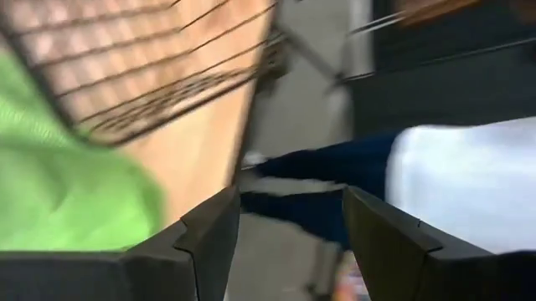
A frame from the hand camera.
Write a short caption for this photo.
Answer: Blurry gripper view of green cloth and wire basket
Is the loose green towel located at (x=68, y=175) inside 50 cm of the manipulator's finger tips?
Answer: Yes
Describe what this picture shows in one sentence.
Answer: A blurry, tilted view past two black gripper fingers shows bright green fabric and a dark wire rack or basket on a light wooden surface, with a grey floor and dark blue and white shapes to the right.
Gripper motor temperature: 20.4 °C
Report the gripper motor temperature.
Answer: 20.4 °C
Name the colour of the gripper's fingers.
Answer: The gripper's fingers are black.
